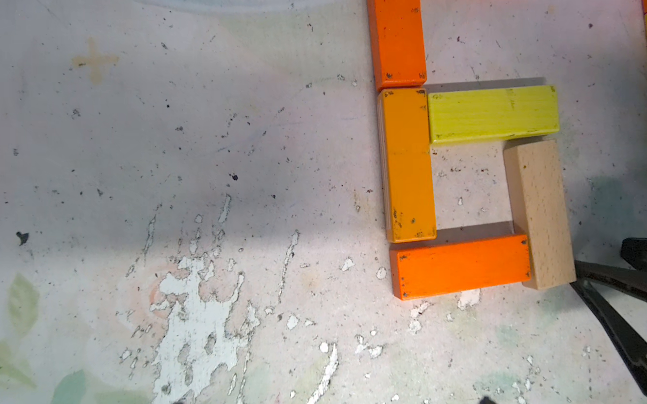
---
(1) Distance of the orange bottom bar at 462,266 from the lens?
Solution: roughly 201 millimeters
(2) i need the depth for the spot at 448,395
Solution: roughly 208 millimeters
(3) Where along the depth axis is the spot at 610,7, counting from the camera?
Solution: roughly 233 millimeters
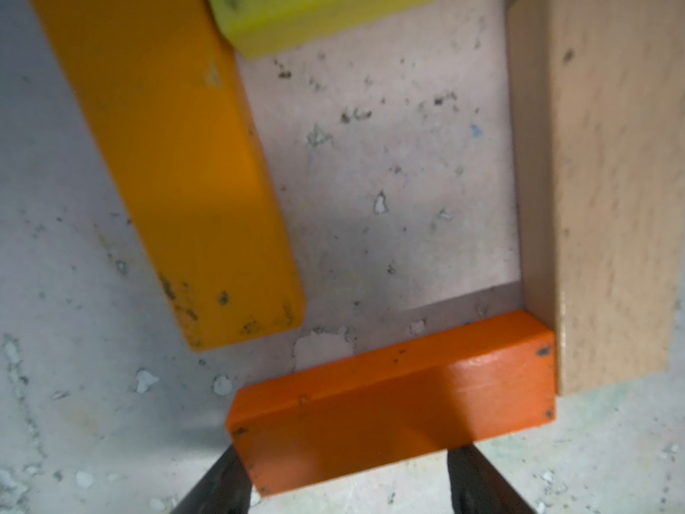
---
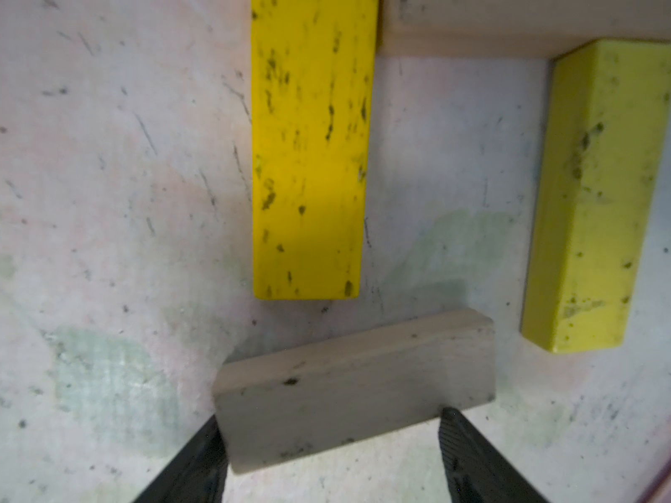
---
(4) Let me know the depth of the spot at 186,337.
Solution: roughly 88 millimeters
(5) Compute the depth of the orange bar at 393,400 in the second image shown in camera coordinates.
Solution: roughly 74 millimeters
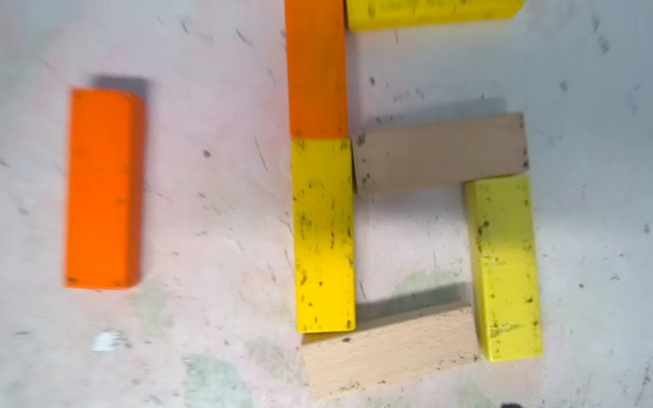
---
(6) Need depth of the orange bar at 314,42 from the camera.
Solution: roughly 175 millimeters
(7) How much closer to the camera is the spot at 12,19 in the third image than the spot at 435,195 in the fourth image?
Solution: 120 millimeters
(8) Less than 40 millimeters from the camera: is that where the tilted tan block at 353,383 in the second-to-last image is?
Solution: no
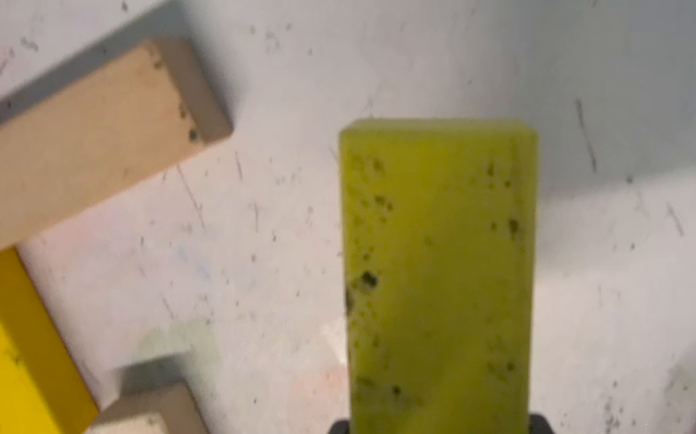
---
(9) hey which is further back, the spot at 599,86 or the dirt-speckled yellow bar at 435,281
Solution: the spot at 599,86
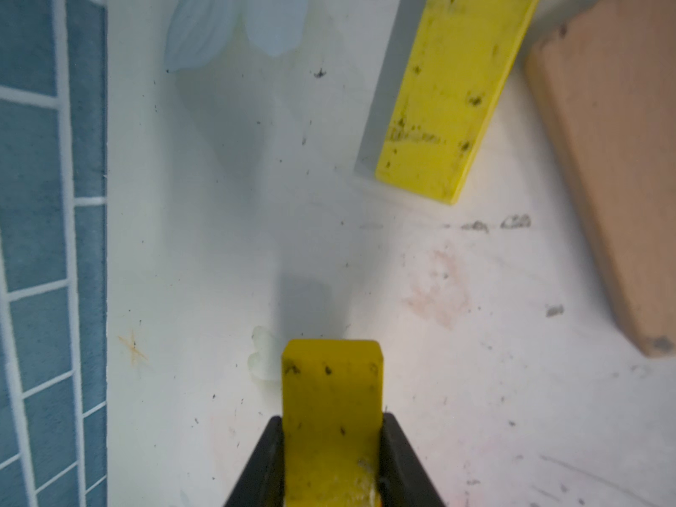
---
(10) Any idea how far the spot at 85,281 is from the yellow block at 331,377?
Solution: roughly 264 millimeters
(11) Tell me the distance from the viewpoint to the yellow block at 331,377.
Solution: roughly 78 millimeters
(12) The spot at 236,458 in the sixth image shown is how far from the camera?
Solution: roughly 195 millimeters
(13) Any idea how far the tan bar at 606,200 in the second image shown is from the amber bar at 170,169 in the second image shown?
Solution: roughly 93 millimeters
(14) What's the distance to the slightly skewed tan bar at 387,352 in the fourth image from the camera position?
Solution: roughly 171 millimeters
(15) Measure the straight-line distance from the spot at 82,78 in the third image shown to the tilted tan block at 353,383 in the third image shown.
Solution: roughly 106 millimeters
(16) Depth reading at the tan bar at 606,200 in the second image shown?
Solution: roughly 63 millimeters
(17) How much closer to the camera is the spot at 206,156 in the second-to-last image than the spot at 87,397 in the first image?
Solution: 28 millimeters
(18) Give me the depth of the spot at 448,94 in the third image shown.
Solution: roughly 90 millimeters
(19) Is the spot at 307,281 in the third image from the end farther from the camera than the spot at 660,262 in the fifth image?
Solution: yes
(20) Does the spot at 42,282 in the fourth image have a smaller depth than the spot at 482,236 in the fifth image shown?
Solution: no
